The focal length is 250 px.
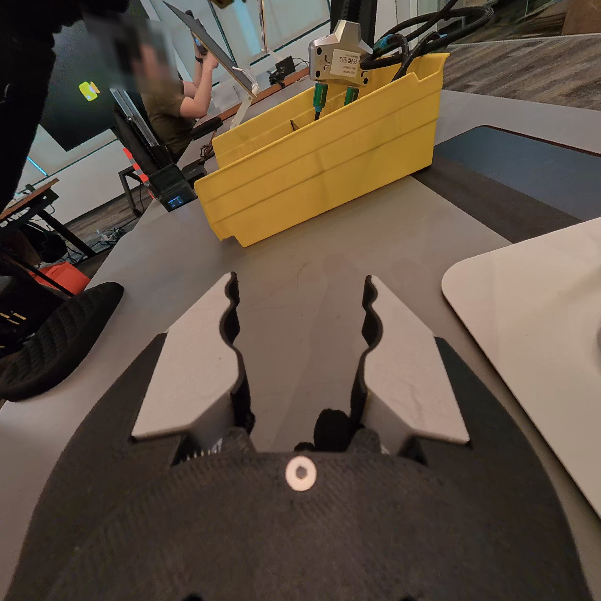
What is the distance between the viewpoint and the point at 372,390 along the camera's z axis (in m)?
0.071

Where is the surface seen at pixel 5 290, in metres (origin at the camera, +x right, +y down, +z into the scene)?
(-0.490, -0.017, 0.419)

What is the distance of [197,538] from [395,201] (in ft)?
1.061

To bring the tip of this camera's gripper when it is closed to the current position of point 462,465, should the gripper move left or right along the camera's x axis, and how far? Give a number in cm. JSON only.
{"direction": "right", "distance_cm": 3.5}

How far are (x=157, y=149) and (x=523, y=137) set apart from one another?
206.8 centimetres

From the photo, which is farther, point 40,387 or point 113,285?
point 113,285

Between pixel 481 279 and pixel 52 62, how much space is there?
446 millimetres

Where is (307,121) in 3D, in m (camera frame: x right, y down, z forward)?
(0.012, -0.299, 0.421)

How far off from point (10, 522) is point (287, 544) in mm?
307

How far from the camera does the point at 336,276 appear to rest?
9.78 inches

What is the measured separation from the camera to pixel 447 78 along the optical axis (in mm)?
2565

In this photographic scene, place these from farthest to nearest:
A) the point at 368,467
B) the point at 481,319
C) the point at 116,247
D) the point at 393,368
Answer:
the point at 116,247, the point at 481,319, the point at 393,368, the point at 368,467

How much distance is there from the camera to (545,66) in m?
1.927

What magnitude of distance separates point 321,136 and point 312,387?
0.250 m

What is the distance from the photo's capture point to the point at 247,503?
0.045 m

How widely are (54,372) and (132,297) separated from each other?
0.127 meters

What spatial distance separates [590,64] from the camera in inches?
66.69

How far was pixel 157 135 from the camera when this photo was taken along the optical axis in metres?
1.732

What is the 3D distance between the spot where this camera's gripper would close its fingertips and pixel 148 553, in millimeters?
128

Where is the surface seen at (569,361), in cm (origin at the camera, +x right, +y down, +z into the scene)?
(14.2, 3.2, 13.3)

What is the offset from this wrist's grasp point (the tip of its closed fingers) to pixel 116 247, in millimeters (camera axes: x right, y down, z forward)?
(-419, -106, 422)

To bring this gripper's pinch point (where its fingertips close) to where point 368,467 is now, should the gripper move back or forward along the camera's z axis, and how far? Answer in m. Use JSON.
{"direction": "back", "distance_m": 0.102}

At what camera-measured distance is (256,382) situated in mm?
202

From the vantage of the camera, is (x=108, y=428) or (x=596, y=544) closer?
(x=108, y=428)

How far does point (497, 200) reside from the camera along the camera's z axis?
23.6 cm

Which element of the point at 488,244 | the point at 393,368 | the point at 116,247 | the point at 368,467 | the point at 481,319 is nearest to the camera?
the point at 368,467

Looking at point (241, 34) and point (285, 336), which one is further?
point (241, 34)
